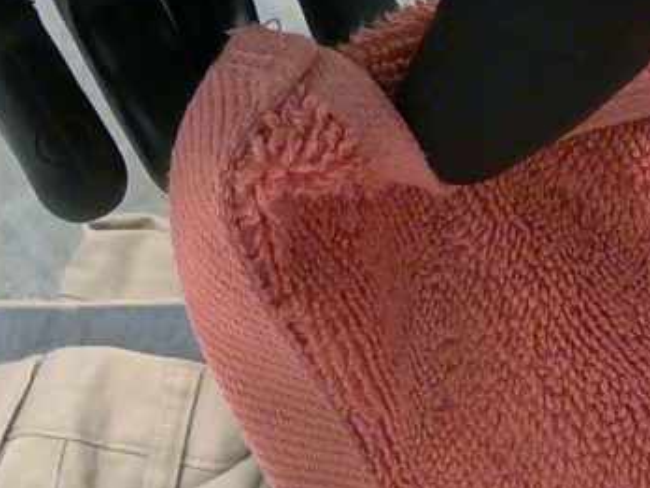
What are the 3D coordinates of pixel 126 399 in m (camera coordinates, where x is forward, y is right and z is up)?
(0.278, -0.076, -0.059)

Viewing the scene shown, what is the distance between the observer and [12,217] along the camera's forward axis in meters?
0.562

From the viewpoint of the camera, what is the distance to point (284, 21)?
559 mm

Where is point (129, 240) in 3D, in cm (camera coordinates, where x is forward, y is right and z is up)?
(37.2, -10.1, 0.2)

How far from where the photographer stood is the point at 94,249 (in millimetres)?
368

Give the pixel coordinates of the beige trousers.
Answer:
[88,479]

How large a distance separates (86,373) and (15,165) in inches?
12.75

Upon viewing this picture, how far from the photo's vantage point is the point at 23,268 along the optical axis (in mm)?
577

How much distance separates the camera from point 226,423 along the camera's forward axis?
271 millimetres

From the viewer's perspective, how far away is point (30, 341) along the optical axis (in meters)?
0.310

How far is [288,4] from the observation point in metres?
0.554

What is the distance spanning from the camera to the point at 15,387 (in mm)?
292
